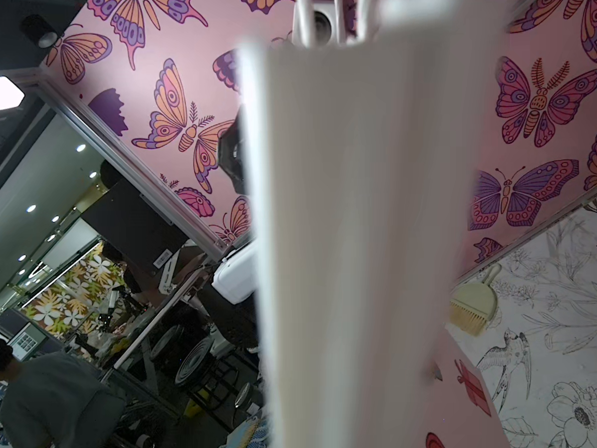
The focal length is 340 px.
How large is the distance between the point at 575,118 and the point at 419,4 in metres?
0.833

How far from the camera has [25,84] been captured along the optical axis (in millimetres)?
693

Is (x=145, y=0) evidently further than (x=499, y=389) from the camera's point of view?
Yes

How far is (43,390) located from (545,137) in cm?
281.0

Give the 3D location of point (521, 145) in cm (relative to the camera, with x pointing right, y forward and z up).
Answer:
(48.3, 67.4, 15.9)

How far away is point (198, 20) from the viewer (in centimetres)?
66.8

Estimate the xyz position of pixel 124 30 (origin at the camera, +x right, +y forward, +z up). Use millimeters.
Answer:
(-348, 695, 366)

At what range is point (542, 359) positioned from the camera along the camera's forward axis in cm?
52.1

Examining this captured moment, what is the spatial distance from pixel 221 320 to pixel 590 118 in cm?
80.3

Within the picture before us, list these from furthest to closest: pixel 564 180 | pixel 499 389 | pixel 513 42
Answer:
1. pixel 564 180
2. pixel 513 42
3. pixel 499 389

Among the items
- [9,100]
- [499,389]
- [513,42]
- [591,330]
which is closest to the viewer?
[591,330]

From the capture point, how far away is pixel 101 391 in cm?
250.4

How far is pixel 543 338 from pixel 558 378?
0.221ft

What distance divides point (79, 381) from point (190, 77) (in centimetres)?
240.3

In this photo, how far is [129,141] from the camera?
79.5 centimetres

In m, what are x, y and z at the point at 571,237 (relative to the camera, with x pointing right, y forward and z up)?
(0.535, 0.611, -0.024)

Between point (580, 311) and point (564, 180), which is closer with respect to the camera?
point (580, 311)

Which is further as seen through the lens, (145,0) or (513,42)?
(145,0)

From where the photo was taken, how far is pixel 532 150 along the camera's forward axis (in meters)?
0.675

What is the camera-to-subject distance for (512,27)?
1.918 feet

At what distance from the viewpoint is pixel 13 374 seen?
2269 mm

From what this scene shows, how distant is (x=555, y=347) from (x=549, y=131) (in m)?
0.409

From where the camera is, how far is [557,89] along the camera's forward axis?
61.8cm
